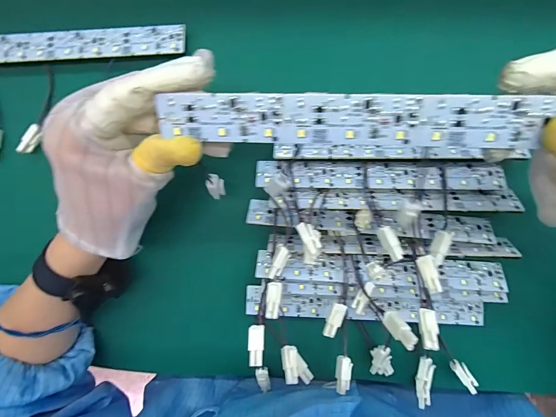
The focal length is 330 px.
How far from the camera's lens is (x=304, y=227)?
236mm

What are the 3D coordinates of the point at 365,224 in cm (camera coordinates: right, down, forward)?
(6.6, 1.2, 24.5)

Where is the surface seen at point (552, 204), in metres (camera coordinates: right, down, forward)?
(0.143, -0.002, 0.167)

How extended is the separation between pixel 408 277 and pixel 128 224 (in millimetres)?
205

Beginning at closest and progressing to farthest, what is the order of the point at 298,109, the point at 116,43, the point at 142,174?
the point at 298,109, the point at 142,174, the point at 116,43

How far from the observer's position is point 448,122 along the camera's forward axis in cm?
15.1

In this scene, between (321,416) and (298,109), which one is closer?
(298,109)

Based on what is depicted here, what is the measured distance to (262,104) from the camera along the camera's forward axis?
0.515ft

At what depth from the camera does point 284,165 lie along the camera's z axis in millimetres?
265

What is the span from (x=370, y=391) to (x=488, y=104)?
0.248 m

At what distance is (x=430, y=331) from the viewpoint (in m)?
0.208

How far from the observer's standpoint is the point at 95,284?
0.795 ft

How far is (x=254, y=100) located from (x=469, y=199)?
19.3 cm

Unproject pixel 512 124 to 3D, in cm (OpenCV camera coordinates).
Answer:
(10.7, -3.9, 14.8)

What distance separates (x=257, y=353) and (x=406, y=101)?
7.31 inches

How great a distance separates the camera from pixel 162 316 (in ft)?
1.105

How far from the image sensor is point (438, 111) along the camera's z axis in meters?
0.149

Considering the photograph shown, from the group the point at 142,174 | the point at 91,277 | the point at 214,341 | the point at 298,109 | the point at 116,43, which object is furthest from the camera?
the point at 214,341

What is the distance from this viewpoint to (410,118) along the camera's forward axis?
0.152 m

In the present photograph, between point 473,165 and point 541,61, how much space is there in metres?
0.128

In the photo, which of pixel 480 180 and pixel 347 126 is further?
pixel 480 180

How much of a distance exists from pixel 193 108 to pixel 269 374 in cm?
23.6

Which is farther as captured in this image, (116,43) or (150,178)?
(116,43)
